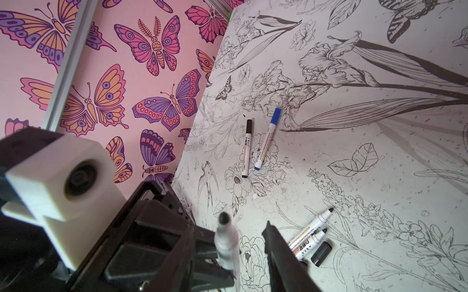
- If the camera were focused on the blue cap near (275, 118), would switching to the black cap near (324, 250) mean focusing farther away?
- no
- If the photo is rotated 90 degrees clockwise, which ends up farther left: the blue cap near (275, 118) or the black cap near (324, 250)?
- the black cap
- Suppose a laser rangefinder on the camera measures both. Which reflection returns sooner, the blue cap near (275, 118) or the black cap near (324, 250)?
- the black cap
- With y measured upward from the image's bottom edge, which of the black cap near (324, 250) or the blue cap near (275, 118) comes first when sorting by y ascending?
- the black cap
